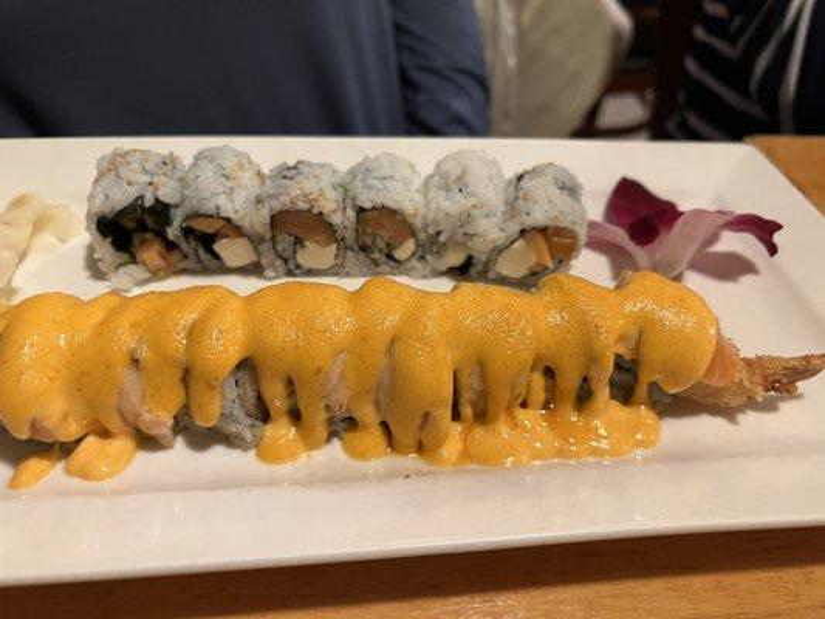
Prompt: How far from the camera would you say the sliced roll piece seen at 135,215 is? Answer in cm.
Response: 34.9

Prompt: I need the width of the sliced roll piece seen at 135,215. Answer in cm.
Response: 2.7

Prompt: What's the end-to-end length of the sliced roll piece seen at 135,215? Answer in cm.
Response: 4.4

